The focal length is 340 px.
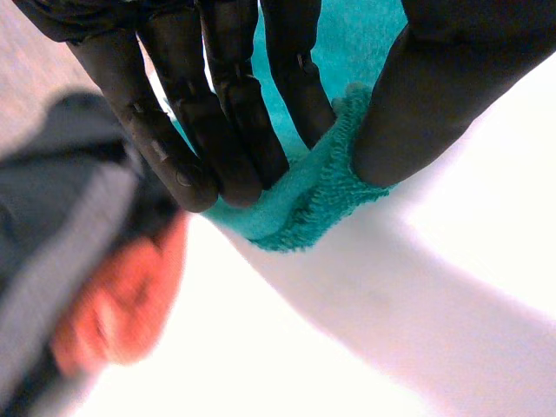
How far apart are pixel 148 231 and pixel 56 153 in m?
0.100

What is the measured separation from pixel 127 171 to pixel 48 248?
0.085 m

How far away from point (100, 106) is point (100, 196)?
0.339 ft

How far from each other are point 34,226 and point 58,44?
40.3cm

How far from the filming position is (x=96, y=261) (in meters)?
0.271

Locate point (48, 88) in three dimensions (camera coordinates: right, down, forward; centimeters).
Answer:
(-36.8, -19.7, 53.9)

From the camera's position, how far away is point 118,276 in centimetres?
28.1

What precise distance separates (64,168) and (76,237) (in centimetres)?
6.1

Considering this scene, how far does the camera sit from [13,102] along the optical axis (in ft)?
1.701

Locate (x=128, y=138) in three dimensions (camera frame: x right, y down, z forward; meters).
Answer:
(-0.127, -0.061, 0.286)

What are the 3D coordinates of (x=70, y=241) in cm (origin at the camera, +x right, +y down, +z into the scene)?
(-16.3, 2.3, 26.6)

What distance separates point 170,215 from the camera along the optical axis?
1.057ft

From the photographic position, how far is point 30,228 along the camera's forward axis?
0.269 metres

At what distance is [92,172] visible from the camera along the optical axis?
0.282 m

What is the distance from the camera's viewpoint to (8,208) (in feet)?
0.876

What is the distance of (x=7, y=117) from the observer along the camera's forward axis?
521 millimetres

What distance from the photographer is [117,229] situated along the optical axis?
27.8cm

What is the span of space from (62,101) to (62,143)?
0.061 m
